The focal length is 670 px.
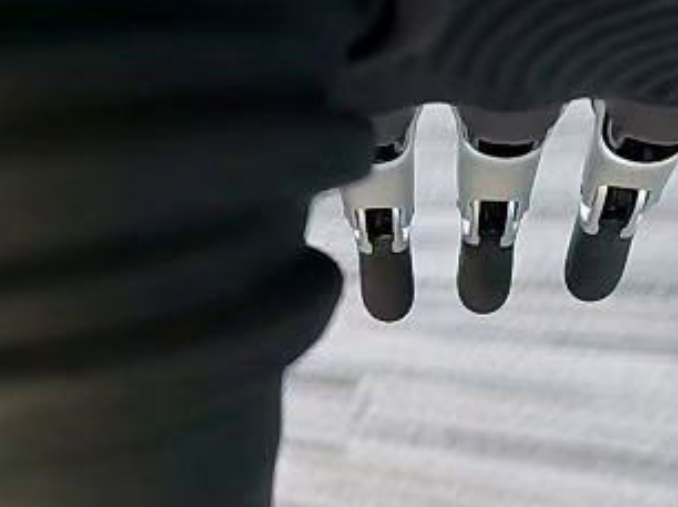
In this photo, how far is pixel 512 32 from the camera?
0.079m

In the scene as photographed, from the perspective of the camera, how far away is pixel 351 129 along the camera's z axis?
0.067 m

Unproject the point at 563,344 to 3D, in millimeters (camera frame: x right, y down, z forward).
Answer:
(201, 80, 574)

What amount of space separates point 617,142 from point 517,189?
0.112ft

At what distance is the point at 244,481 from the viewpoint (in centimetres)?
6.4

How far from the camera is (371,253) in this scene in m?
0.173

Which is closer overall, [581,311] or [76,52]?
[76,52]

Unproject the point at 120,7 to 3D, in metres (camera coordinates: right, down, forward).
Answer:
(-0.014, -0.016, 0.049)

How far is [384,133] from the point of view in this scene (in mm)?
132

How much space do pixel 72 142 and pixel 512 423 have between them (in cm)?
57.6

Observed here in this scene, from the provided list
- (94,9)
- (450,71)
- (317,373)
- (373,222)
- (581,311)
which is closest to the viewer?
(94,9)

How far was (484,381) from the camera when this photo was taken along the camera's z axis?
0.603m

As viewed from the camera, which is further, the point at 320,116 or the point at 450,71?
the point at 450,71

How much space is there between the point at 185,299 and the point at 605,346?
1.830 ft

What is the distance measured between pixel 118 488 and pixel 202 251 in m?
0.020

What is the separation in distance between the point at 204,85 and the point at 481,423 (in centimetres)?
58.0

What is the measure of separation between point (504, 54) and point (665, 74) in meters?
0.025

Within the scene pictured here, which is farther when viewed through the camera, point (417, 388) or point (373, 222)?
point (417, 388)

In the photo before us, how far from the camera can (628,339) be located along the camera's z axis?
0.544 m

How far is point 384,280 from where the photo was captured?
179 mm

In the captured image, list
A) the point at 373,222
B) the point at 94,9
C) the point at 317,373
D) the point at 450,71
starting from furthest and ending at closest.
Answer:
the point at 317,373
the point at 373,222
the point at 450,71
the point at 94,9

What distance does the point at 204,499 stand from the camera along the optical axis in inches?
2.36

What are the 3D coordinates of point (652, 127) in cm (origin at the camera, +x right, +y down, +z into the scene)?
(5.5, -2.3, 11.6)
